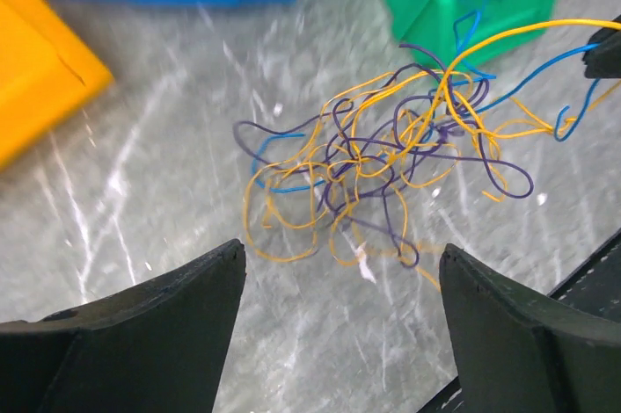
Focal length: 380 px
Someone wants to drag the green bin at (425, 10) to the yellow bin at (47, 74). Do they drag it right or left in the picture?
A. left B. right
Answer: A. left
Starting from the yellow bin at (47, 74), which way in the image do you go to reach the green bin at (425, 10): up or down?
A. down B. up
Answer: B. up
